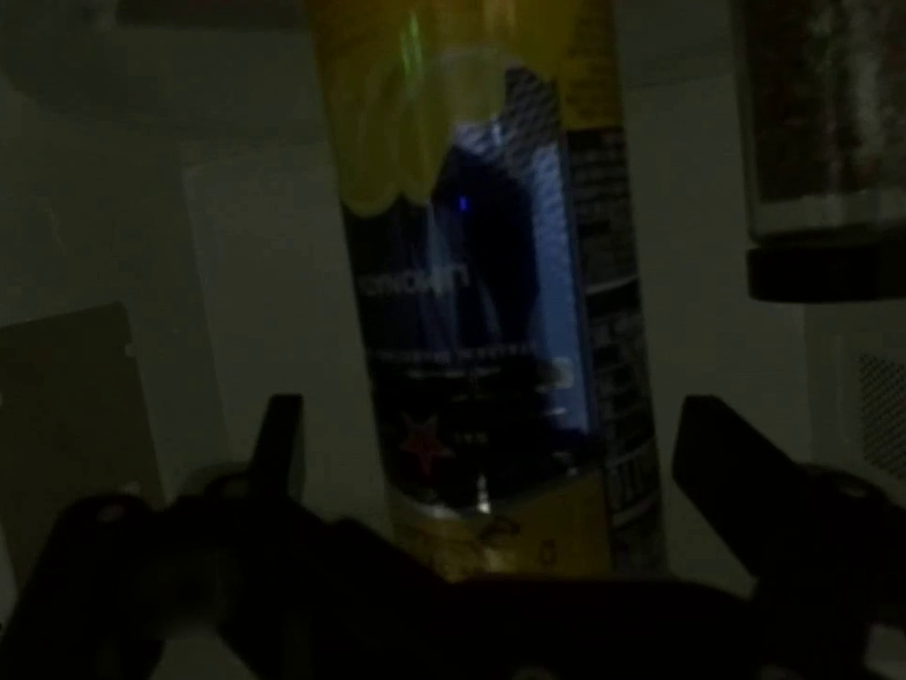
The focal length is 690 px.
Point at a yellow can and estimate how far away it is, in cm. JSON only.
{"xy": [477, 284], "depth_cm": 13.1}
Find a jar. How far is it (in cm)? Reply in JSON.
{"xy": [849, 124], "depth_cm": 15.6}
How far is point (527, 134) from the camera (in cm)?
12.6
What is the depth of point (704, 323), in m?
0.412
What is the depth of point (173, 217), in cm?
40.8
